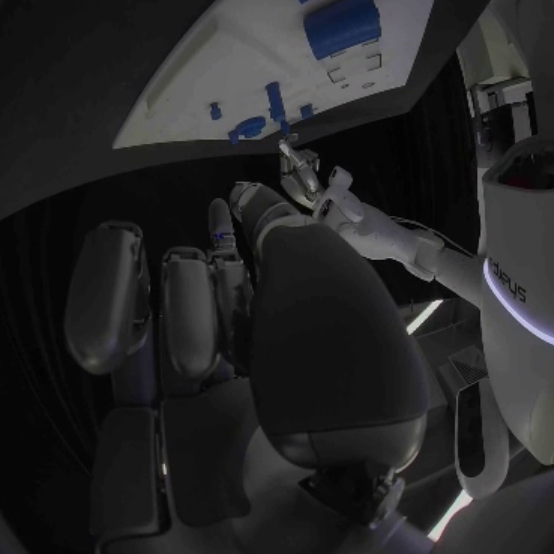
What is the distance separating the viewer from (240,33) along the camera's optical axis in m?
0.104

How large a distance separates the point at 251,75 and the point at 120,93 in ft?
0.437

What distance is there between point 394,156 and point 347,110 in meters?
0.884

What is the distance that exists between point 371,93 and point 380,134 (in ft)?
3.134

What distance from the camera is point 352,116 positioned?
1.634 ft

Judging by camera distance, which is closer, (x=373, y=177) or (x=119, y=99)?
(x=119, y=99)

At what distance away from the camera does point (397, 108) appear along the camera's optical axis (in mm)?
474

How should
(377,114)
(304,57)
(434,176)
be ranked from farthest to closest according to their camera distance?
(434,176)
(377,114)
(304,57)

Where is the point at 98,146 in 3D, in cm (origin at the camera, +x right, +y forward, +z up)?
(-23.9, 18.0, 13.7)

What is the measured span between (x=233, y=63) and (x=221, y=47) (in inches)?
1.10

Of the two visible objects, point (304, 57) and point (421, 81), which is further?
point (421, 81)

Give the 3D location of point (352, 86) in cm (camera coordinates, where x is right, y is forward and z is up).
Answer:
(12.7, 25.7, 24.4)

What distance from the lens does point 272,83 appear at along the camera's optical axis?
0.185 metres

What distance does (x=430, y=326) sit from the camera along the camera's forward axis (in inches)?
95.62

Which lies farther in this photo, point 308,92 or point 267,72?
point 308,92

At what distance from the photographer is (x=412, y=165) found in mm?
1052

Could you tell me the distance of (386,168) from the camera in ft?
3.570

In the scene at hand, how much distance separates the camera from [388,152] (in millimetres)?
1061

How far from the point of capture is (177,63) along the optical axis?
0.372ft

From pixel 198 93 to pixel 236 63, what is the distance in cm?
4.9

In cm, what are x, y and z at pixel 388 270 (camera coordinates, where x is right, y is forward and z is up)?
(75.4, 126.1, 2.3)

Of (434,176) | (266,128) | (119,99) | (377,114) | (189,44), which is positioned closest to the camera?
(189,44)

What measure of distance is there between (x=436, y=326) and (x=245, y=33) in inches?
133.43
